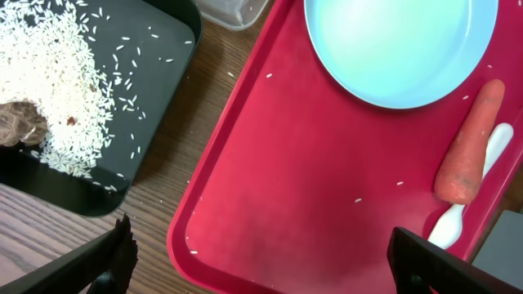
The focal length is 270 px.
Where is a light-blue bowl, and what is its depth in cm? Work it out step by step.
Location: (400, 48)
Endpoints: (317, 54), (482, 54)
Size in the image = 482 - 317 = 165 px
Real size ≈ 16.1 cm
Depth = focal length × real size / size in the image = 270 × 16.1 / 165 = 26.3 cm
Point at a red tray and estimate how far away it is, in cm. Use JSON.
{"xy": [311, 150], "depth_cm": 26.1}
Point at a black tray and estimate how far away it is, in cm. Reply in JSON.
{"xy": [172, 16], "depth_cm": 22.9}
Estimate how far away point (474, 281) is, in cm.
5.9
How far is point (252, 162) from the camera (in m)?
0.26
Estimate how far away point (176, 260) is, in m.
0.24
